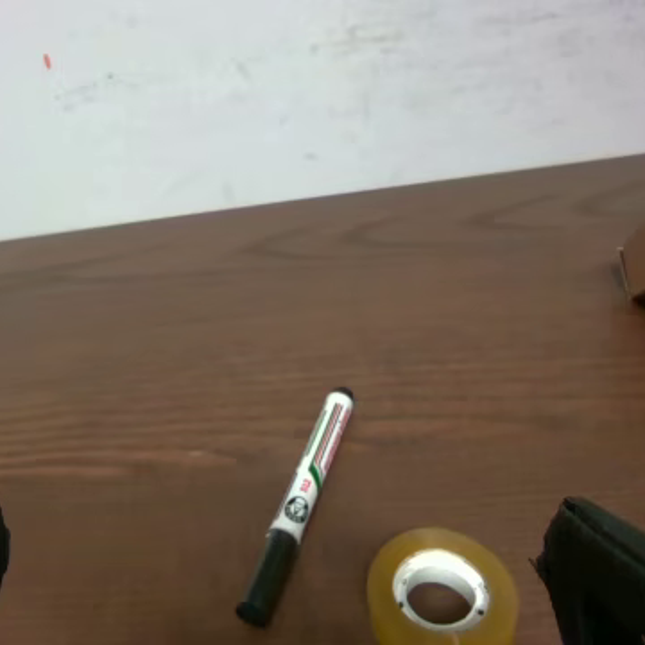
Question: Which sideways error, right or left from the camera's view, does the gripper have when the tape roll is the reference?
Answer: left

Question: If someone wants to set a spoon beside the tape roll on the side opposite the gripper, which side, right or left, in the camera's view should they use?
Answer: right

